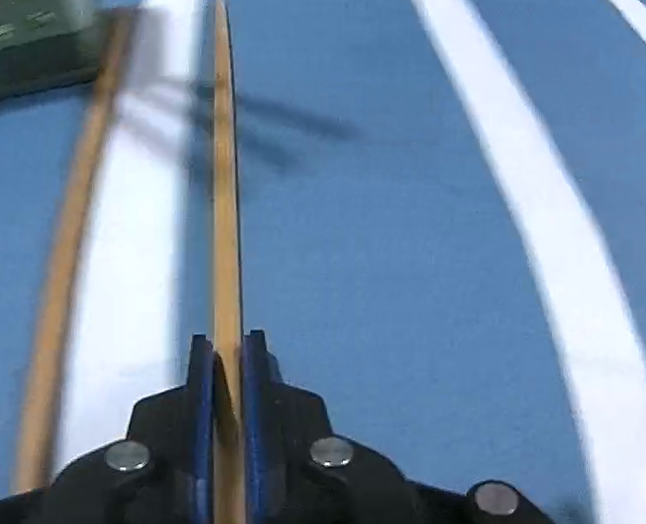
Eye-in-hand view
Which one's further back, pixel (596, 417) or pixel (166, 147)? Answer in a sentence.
Comparing how far pixel (596, 417) and pixel (166, 147) are from the camera, the farther is pixel (166, 147).
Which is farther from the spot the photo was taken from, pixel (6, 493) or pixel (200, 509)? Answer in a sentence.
In terms of distance to the camera, between pixel (6, 493) and pixel (200, 509) the larger belongs to pixel (6, 493).
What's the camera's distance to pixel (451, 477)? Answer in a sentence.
From where the picture was taken, pixel (451, 477) is about 11.8 centimeters away.
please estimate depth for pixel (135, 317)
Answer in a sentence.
The distance between the lens and pixel (135, 317) is 13.7 centimeters.
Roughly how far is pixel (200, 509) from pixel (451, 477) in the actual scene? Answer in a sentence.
The estimated distance from pixel (451, 477) to pixel (200, 509) is 7.0 centimeters.
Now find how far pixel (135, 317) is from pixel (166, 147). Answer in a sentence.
Between pixel (166, 147) and pixel (135, 317), the distance is 6.4 centimeters.
